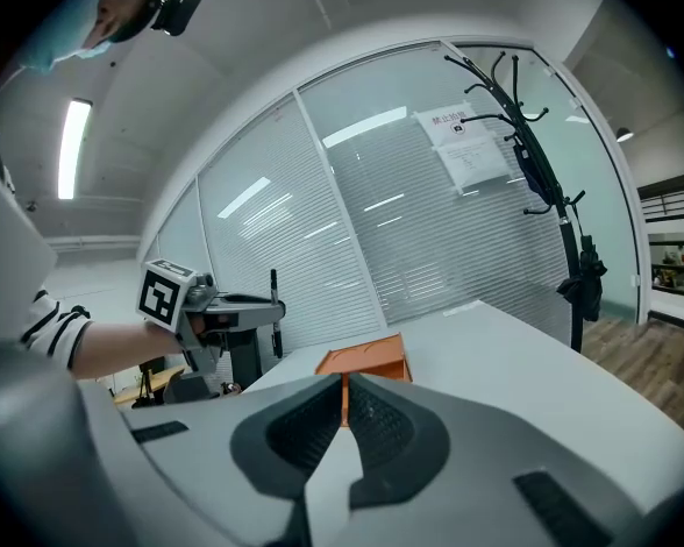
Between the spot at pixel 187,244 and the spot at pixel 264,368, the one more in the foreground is the spot at pixel 264,368.
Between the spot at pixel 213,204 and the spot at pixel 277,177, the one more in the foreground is the spot at pixel 277,177.
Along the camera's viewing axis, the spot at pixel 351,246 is 0.850 meters out.
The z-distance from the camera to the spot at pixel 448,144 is 0.669 meters.
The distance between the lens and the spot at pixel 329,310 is 0.900 meters.
